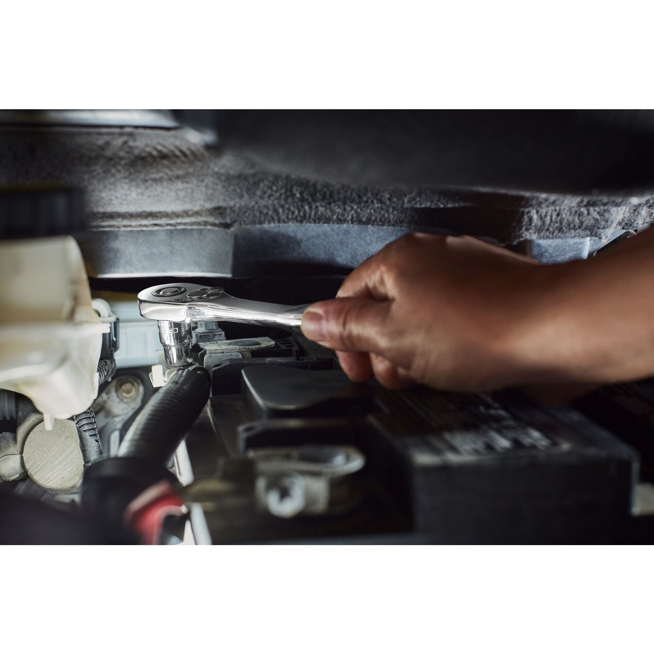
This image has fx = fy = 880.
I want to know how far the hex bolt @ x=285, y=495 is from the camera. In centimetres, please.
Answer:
41.2
